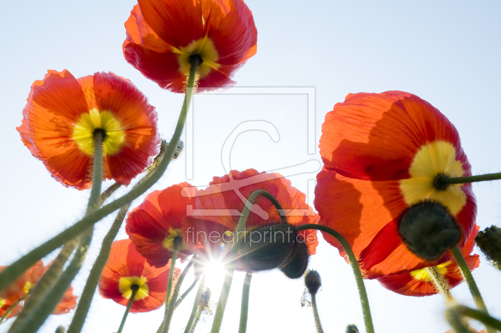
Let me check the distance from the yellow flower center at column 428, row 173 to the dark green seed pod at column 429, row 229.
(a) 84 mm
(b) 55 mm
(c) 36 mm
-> (b) 55 mm
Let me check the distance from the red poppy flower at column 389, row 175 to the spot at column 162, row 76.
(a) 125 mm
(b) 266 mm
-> (a) 125 mm
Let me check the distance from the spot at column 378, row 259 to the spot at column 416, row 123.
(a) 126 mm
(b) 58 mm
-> (b) 58 mm
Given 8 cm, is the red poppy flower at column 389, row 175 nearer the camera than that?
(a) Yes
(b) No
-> (b) No
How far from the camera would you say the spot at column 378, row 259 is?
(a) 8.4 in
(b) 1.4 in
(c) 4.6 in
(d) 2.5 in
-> (a) 8.4 in
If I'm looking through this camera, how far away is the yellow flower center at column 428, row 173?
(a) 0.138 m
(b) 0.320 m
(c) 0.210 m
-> (c) 0.210 m
